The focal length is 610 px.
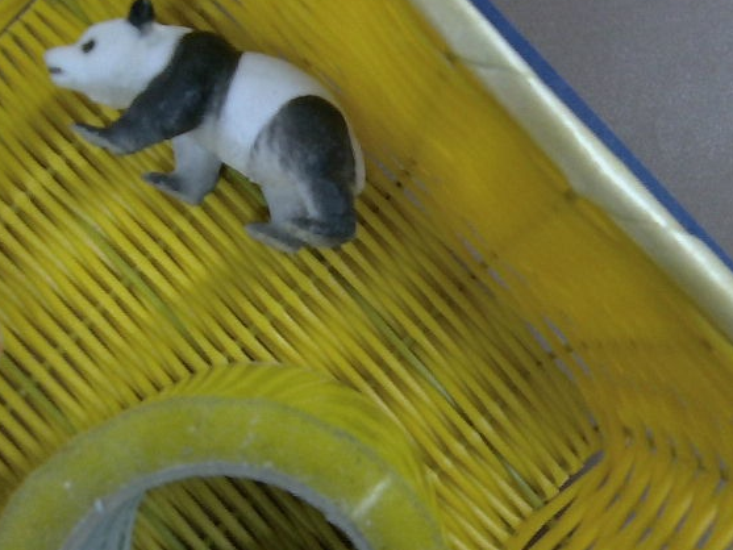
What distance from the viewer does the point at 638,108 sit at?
7.80 inches

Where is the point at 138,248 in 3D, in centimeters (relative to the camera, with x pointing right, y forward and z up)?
(-7.0, 18.7, 0.8)

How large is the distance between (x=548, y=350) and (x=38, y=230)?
0.159 meters

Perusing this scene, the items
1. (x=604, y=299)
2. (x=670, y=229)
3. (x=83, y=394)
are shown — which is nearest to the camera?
(x=670, y=229)

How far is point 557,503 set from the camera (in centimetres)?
18.0

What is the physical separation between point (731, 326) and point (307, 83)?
0.377 feet

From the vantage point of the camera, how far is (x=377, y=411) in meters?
0.176

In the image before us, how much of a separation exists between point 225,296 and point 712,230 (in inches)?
6.24

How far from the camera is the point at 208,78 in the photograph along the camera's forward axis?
0.506 feet

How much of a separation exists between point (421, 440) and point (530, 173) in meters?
0.089

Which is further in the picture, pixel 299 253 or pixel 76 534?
pixel 299 253

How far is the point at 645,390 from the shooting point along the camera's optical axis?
159 mm

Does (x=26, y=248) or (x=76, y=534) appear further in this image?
(x=26, y=248)

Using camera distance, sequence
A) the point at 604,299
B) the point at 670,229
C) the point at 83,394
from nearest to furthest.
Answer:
the point at 670,229
the point at 604,299
the point at 83,394

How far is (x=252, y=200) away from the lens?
0.611 ft

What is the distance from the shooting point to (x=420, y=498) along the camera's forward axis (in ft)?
0.448

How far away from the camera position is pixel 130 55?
0.502ft

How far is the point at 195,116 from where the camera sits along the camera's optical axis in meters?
0.153

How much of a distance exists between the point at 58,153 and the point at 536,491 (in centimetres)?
17.8

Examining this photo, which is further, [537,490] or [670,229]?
[537,490]

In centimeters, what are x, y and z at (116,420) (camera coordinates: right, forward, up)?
(-5.6, 13.6, -3.3)

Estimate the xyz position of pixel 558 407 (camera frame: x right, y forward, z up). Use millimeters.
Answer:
(58, 185, -40)

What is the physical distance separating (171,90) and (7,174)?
0.070 meters
